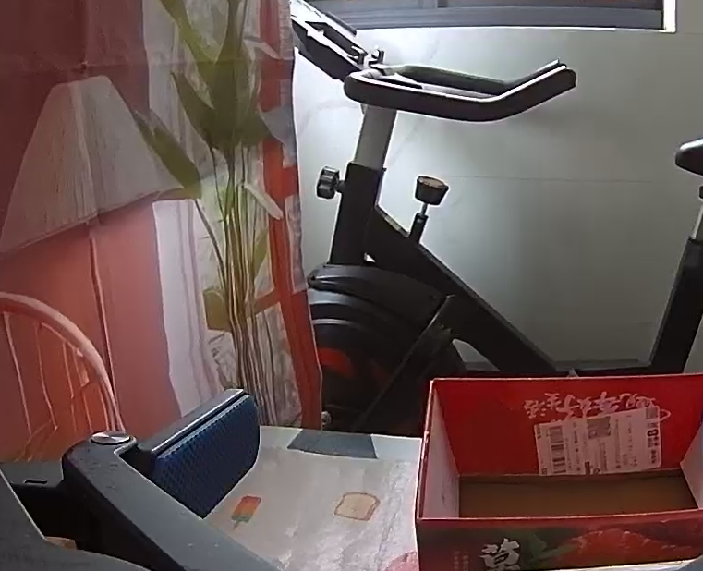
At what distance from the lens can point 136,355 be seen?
657 mm

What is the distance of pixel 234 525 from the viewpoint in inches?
26.26

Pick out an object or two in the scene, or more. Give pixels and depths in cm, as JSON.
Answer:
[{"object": "plant", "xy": [227, 127], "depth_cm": 81.4}, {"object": "red cardboard box", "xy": [577, 545], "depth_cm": 45.7}, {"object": "table", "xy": [315, 498], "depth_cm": 71.0}, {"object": "exercise bike", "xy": [469, 306], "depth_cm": 115.3}]

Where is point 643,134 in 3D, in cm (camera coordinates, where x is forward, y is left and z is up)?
(124.2, -56.5, 29.4)

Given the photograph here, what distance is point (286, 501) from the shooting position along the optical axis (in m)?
0.71

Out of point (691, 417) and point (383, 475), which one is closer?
point (691, 417)

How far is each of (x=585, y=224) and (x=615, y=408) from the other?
0.75 metres

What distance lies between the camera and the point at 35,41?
1.549ft

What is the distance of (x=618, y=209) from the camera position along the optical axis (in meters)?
1.30

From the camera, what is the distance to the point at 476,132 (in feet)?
4.39

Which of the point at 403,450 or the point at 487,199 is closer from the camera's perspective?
the point at 403,450

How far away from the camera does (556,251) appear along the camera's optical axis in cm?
136.5

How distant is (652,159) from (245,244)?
2.747 feet

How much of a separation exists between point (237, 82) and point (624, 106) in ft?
2.61

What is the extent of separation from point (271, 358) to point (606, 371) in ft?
1.84

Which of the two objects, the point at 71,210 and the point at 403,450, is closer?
the point at 71,210

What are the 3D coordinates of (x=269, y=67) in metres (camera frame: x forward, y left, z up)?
(0.905, 0.118, 0.291)

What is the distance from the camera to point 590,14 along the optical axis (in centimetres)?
130.7
